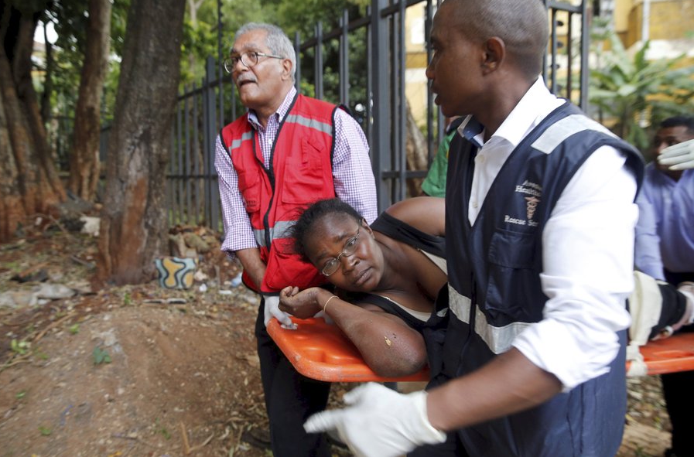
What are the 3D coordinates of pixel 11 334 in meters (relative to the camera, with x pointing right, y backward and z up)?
(-2.39, -3.77, -0.76)

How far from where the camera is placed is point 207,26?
36.6 ft

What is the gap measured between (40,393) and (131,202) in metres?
1.85

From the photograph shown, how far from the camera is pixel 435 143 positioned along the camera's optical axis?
402 centimetres

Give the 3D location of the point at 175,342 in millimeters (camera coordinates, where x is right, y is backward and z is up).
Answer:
(-1172, -3621, -776)

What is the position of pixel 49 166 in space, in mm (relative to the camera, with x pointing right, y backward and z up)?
(-4029, -7147, 840)

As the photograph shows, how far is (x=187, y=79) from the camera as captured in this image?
460 inches

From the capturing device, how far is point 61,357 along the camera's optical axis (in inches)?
132

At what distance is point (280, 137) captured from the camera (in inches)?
85.1

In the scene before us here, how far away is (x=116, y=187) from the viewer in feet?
14.6

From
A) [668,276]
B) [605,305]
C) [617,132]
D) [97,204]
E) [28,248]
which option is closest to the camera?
[605,305]

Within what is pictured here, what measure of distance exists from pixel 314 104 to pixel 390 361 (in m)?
1.18

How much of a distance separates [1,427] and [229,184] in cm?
188

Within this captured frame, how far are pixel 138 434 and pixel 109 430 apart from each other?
6.1 inches

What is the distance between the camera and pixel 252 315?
440 cm

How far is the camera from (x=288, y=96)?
2229 millimetres

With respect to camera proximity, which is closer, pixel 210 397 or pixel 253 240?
pixel 253 240

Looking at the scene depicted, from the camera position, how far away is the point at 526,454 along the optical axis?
1.13 meters

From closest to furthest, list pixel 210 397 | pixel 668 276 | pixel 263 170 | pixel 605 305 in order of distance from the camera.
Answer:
pixel 605 305
pixel 263 170
pixel 668 276
pixel 210 397

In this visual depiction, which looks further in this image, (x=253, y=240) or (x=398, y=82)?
(x=398, y=82)

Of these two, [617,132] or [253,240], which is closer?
[253,240]

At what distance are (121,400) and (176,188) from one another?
476 centimetres

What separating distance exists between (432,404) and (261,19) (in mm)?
15418
